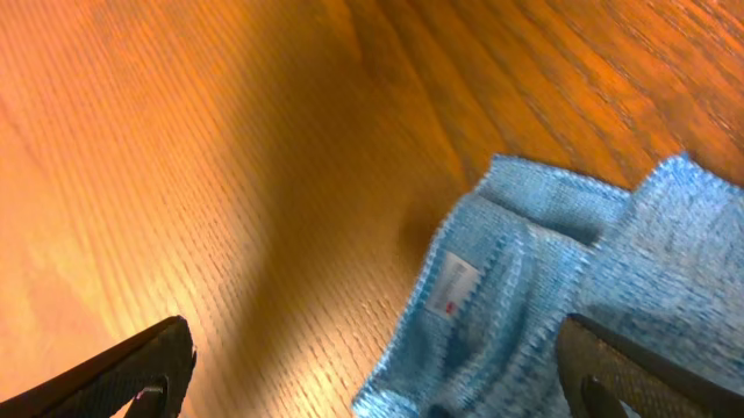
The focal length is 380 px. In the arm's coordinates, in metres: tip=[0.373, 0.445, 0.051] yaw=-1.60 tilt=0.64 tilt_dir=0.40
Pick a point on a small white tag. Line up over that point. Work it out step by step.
Small white tag: pixel (458, 278)
Spot straight below the gripper: (407, 317)
Gap right in the picture ≈ 0.020 m
Gap up in the picture ≈ 0.016 m
Picture right, in the arm's axes = (cos(yaw), sin(yaw)) = (cos(-1.60), sin(-1.60)) = (-0.029, -1.000)
Picture up, in the arm's axes = (-sin(yaw), cos(yaw)) = (1.000, -0.029)
Move = gap right × picture right + gap up × picture up = 0.020 × (-0.029, -1.000) + 0.016 × (1.000, -0.029) = (0.015, -0.020) m
New position = tip + move = (0.373, 0.445) + (0.015, -0.020) = (0.388, 0.425) m
Length of the move = √(0.015² + (-0.020)²) = 0.025 m
Lined up before the move (within 0.02 m)? 0.025 ≥ 0.02, so no
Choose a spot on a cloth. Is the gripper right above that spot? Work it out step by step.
Cloth: pixel (556, 245)
Spot straight below the gripper: (407, 317)
Gap right in the picture ≈ 0.053 m
Gap up in the picture ≈ 0.028 m
Picture right, in the arm's axes = (cos(yaw), sin(yaw)) = (cos(-1.60), sin(-1.60)) = (-0.029, -1.000)
Picture up, in the arm's axes = (-sin(yaw), cos(yaw)) = (1.000, -0.029)
Move = gap right × picture right + gap up × picture up = 0.053 × (-0.029, -1.000) + 0.028 × (1.000, -0.029) = (0.026, -0.054) m
New position = tip + move = (0.373, 0.445) + (0.026, -0.054) = (0.399, 0.391) m
Length of the move = √(0.026² + (-0.054)²) = 0.060 m
Lined up (within 0.02 m)? 0.060 ≥ 0.02, so no
